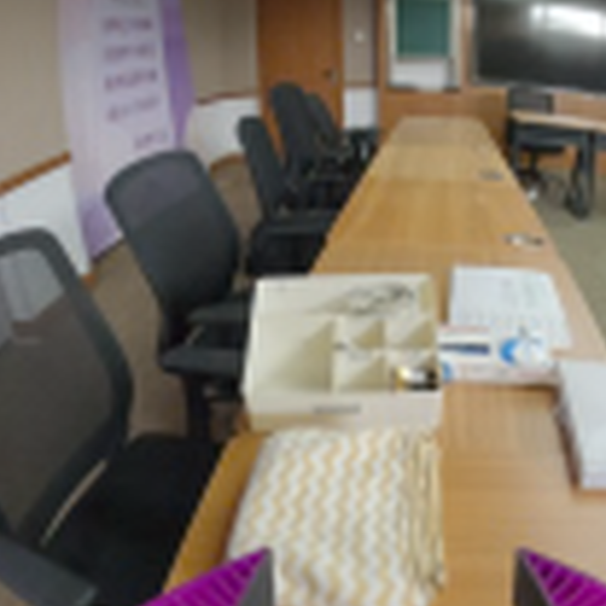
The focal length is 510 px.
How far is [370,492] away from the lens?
1.290 feet

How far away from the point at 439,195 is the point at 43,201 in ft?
7.156

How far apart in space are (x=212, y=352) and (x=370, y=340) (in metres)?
0.476

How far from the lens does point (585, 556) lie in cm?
36.7

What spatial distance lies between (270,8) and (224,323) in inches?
204.95

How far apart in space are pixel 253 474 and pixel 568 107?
18.734 feet

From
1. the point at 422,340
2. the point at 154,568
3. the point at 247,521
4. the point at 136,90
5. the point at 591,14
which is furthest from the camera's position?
the point at 591,14

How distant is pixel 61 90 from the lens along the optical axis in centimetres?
251.8

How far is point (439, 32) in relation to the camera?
4792 millimetres

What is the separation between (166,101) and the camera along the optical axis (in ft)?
13.593

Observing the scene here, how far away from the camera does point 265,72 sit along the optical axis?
17.978 ft

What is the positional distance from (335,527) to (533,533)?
0.642 feet

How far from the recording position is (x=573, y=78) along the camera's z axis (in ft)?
15.099

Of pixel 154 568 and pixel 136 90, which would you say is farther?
pixel 136 90

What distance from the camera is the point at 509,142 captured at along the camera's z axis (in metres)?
3.850

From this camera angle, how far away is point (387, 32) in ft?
16.088

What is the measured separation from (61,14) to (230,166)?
3272 millimetres

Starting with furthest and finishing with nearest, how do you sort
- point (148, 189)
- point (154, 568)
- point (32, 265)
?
point (148, 189) > point (32, 265) > point (154, 568)

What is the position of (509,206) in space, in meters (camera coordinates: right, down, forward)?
(0.551, -0.275, 1.297)

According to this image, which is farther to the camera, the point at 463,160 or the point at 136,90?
the point at 136,90

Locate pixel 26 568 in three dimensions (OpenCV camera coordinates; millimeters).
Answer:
(-395, 331, 540)

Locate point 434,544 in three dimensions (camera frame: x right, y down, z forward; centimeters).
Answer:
(9.4, 18.1, 34.3)

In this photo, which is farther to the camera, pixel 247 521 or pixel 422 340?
pixel 422 340
